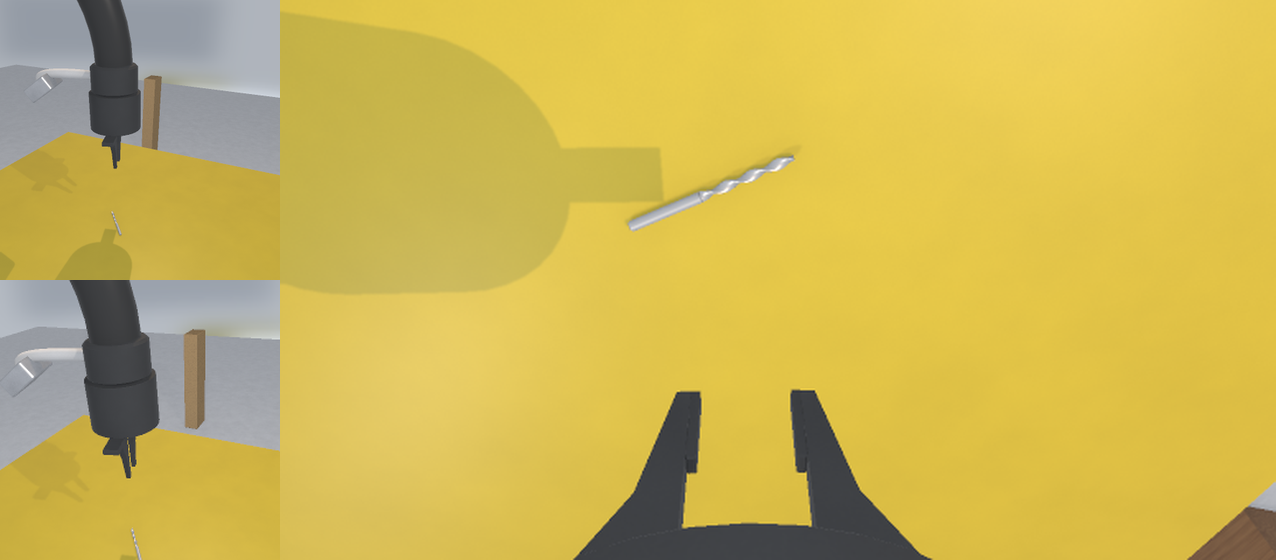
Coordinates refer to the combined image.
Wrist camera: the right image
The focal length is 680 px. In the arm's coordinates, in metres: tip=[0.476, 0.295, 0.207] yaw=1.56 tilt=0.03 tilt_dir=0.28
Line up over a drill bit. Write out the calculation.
Drill bit: pixel (707, 195)
Going straight down, the gripper lands at: (740, 187)
Error right in the image ≈ -0.012 m
Error up in the image ≈ -0.001 m
Image right, in the arm's axes = (cos(yaw), sin(yaw)) = (cos(1.56), sin(1.56)) = (0.011, 1.000)
Image up, in the arm's axes = (-sin(yaw), cos(yaw)) = (-1.000, 0.011)
Move = error right · image right + error up · image up = -0.012 · (0.011, 1.000) + (-0.001) · (-1.000, 0.011) = (0.001, -0.012) m
Goal = tip + move = (0.476, 0.295) + (0.001, -0.012) = (0.477, 0.283) m
Length of the move = √(0.001² + (-0.012)²) = 0.012 m
Lined up before moving (within 0.02 m)? 0.012 < 0.02, so yes
